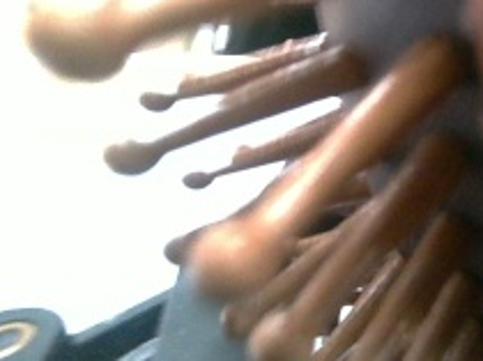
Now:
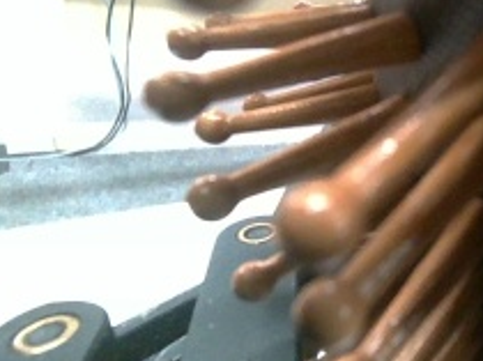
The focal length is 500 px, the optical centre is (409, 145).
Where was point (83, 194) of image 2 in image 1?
out of view
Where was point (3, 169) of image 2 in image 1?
out of view
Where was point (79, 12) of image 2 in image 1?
out of view
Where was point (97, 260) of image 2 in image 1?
out of view
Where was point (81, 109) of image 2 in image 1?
out of view
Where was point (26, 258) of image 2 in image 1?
out of view
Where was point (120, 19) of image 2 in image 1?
out of view
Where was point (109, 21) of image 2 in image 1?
out of view
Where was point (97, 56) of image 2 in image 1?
out of view
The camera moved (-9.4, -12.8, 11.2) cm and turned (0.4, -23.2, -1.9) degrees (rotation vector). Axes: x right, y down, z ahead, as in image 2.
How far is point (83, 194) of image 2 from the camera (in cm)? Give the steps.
Same point in image 1: out of view, so can't triangulate
Depth ~ 120.3 cm
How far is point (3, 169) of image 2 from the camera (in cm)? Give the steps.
Same point in image 1: out of view, so can't triangulate
Depth ~ 120.5 cm
